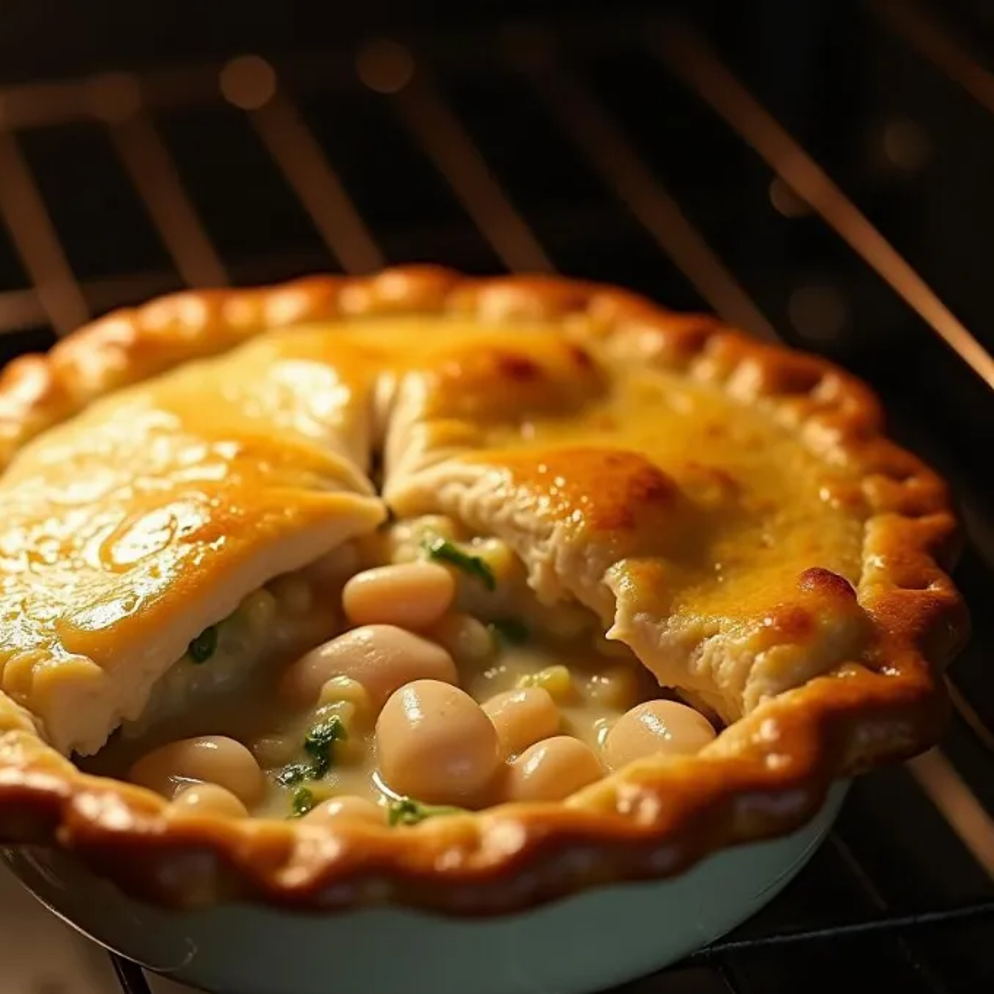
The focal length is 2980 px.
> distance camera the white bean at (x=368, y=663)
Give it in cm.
56.4 centimeters
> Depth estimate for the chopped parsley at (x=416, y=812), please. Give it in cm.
52.8 centimeters
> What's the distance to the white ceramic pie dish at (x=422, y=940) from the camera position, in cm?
51.5 centimeters
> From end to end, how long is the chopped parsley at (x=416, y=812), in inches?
0.5 inches
